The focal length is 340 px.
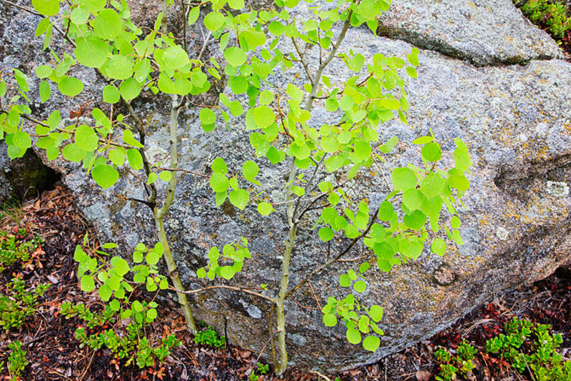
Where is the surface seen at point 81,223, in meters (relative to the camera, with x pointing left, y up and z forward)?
(2.23, -0.36, 3.66)

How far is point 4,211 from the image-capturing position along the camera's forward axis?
362 cm

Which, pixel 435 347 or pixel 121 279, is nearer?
pixel 121 279

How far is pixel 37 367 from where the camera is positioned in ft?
9.17

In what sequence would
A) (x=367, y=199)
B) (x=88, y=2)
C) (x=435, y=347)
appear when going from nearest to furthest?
(x=88, y=2) → (x=367, y=199) → (x=435, y=347)

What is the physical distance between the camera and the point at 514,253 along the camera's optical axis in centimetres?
289

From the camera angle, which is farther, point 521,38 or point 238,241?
point 521,38

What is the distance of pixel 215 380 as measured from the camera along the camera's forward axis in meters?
2.84

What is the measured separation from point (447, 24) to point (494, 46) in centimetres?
53

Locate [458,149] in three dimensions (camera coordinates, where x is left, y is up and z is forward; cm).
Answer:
(-61, 14, 119)

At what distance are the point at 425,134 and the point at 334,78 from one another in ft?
2.90

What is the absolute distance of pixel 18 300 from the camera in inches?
121

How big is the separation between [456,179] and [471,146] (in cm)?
193

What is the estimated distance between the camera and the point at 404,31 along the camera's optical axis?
3.33 meters

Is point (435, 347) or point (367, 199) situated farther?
point (435, 347)

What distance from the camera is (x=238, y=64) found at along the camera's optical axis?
1396mm

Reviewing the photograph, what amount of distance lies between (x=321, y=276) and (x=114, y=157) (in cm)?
180

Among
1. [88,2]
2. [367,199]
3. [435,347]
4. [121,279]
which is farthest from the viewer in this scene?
[435,347]

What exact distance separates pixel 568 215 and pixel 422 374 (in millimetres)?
1890

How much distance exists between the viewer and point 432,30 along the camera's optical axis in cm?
331

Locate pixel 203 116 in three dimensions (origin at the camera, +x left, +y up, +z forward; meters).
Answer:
(0.43, 0.39, 1.76)

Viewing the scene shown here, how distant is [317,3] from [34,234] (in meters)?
3.71

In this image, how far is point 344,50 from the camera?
10.0 ft
